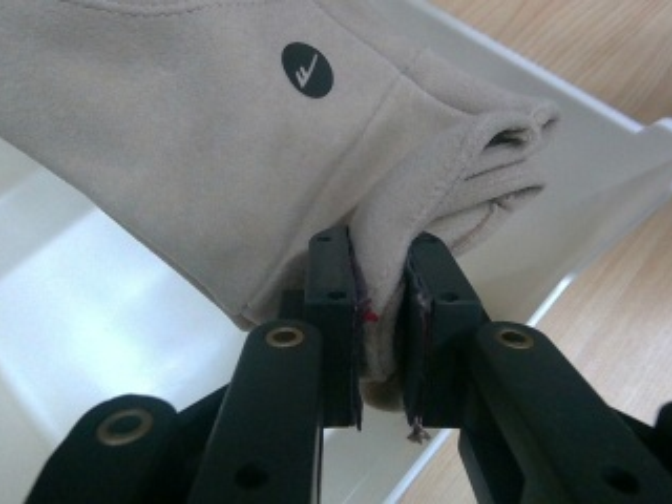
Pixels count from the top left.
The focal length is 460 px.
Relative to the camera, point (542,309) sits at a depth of 0.157 metres.
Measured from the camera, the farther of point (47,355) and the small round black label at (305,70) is point (47,355).
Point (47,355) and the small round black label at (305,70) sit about 0.206 metres from each other.
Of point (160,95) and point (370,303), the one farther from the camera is point (160,95).
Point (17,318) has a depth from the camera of 0.247 metres.
